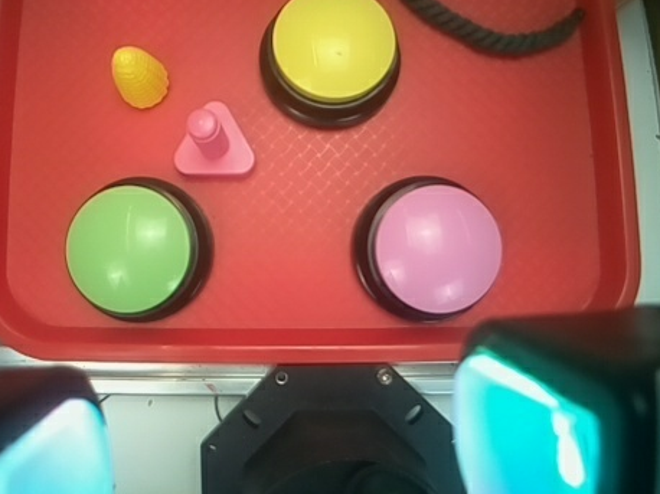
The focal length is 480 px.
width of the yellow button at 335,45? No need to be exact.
7 centimeters
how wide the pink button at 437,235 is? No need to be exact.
7 centimeters
